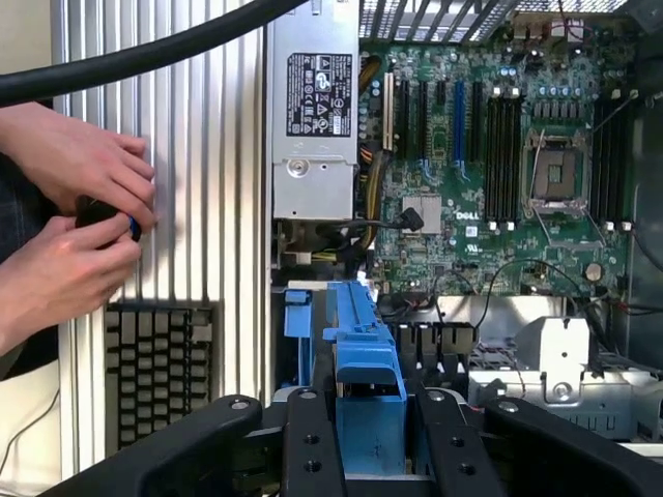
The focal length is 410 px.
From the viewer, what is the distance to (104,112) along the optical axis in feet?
1.596

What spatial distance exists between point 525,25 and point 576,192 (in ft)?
0.644

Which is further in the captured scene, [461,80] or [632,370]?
[461,80]

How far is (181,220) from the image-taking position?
0.496 metres

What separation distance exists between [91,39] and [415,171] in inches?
16.24

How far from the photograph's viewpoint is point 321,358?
14.2 centimetres

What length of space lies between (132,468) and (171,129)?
0.478 meters

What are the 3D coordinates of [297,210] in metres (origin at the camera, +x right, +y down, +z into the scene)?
(-0.027, -0.034, 0.325)

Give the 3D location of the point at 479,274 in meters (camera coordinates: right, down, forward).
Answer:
(0.175, 0.026, 0.481)

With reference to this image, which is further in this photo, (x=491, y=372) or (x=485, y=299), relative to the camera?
(x=485, y=299)

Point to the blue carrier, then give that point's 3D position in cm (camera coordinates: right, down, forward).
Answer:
[365, 352], at (1.0, 3.0, 12.1)

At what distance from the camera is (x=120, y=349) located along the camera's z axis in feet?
1.540

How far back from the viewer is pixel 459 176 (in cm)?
47.2

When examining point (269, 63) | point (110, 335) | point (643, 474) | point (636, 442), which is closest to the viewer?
point (643, 474)

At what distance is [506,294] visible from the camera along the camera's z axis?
0.484m

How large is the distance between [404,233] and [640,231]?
26.9cm

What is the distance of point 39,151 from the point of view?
0.399 metres

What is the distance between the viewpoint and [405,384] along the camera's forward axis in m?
0.122
